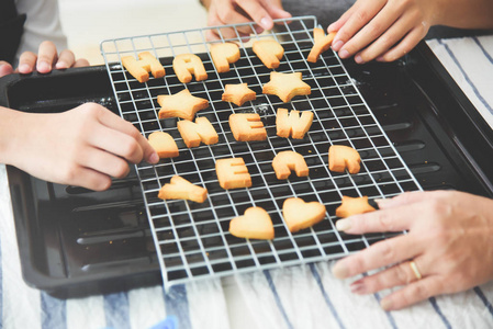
How wide do my fingers need to spread to hold the heart-shaped cookie located at 253,225?
[a] 2 centimeters
[b] 4 centimeters
b
Need the letter-shaped cookie located at 182,191's length.
[a] 7 centimeters
[b] 5 centimeters
b
I'd like the real length of the baked cookie located at 180,105, please.
[a] 1 centimeter
[b] 5 centimeters
[c] 3 centimeters
[d] 10 centimeters
b
How far from the camera would you say the letter-shaped cookie located at 182,191 is?
[a] 76 centimeters
[b] 23 centimeters
[c] 34 centimeters
[d] 51 centimeters
a
